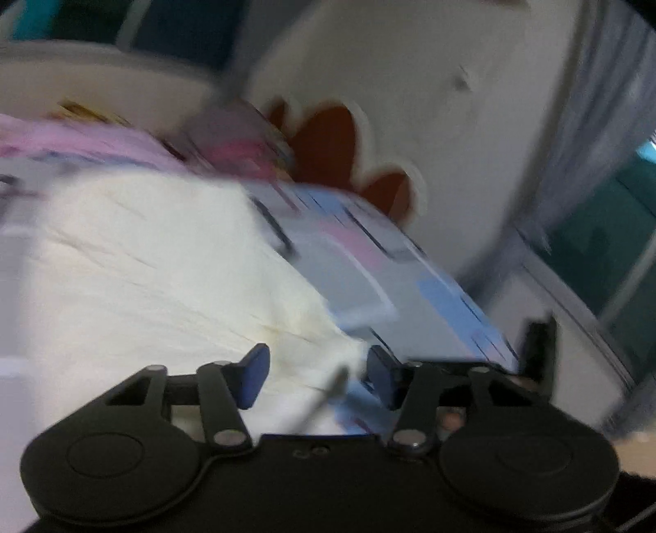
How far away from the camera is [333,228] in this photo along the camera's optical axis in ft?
2.553

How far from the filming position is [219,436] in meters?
0.060

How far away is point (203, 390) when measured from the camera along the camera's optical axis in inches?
3.26

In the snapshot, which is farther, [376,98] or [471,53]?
[376,98]

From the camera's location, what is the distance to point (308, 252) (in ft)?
2.034

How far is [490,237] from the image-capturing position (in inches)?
42.68

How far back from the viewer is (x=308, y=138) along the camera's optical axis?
5.372 feet

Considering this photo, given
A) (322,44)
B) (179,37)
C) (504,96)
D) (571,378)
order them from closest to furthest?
(571,378) < (504,96) < (179,37) < (322,44)

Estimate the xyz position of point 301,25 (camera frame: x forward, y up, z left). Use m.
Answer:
(1.581, 1.748, 0.134)

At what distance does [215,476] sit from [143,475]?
0.015 metres

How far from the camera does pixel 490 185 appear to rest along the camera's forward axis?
41.96 inches

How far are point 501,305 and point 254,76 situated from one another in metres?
1.966

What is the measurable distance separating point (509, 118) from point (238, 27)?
164.7 cm

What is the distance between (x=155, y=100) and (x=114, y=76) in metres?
0.336

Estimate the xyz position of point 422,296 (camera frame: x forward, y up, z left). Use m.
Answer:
(0.727, -0.049, -0.252)

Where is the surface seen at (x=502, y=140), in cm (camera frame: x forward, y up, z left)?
(100.3, 56.1, -74.8)

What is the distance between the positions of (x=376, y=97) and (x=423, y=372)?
1.632 metres

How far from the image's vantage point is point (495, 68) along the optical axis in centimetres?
94.7

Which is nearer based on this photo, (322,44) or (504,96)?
(504,96)

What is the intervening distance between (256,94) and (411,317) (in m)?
1.904

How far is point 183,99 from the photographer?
1555 millimetres

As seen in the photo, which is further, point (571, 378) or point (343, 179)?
point (343, 179)

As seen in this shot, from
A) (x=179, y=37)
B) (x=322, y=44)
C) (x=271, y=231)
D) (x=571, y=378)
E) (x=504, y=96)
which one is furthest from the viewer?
(x=322, y=44)
